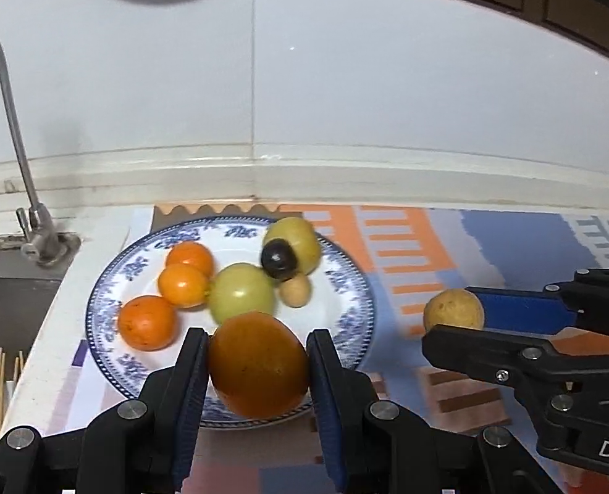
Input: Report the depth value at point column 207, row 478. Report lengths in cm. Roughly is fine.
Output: About 18 cm from the camera.
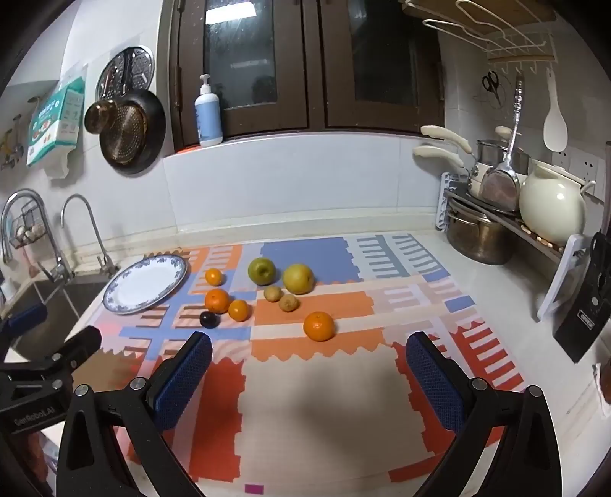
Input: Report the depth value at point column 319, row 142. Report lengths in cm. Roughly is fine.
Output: About 48 cm from the camera.
